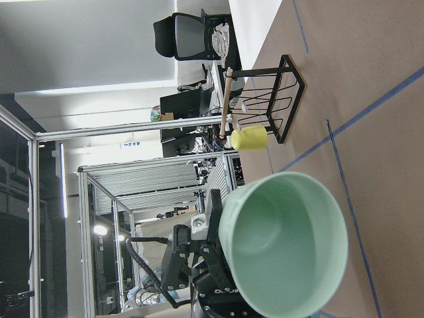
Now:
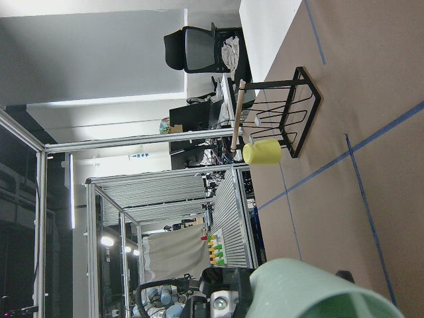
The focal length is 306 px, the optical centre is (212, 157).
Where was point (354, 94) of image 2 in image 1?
[335, 81]
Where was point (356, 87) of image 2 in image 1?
[336, 74]
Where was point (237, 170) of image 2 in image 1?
[228, 157]
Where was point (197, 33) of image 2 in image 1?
[186, 20]
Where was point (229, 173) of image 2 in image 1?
[220, 161]
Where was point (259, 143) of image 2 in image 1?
[246, 129]
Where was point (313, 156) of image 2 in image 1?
[297, 141]
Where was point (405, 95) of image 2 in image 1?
[379, 82]
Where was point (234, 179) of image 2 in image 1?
[224, 166]
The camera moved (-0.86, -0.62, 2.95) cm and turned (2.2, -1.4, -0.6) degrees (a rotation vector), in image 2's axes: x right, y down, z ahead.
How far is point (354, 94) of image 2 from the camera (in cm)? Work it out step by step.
In image 1: (335, 81)
Lens distortion: small
With the camera's turn undone = (335, 81) rotated by (-2.2, 1.4, 0.6) degrees = (343, 94)
Disparity in x = 343 - 354 = -11 px
Pixels from centre = 343 - 212 = 131 px
Depth = (focal length · move right - pixels from centre · move ahead) / disparity = (306 · (-0.86) - 131 · 2.95) / (-11) = (-263.16 - 386.45) / (-11) = -649.61 / (-11) = 59.1 cm
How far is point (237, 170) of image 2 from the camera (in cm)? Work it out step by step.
In image 1: (228, 157)
Lens distortion: small
With the camera's turn undone = (228, 157) rotated by (-2.2, 1.4, 0.6) degrees = (235, 169)
Disparity in x = 235 - 237 = -2 px, too small to triangulate
Depth by eye ≈ 208.9 cm
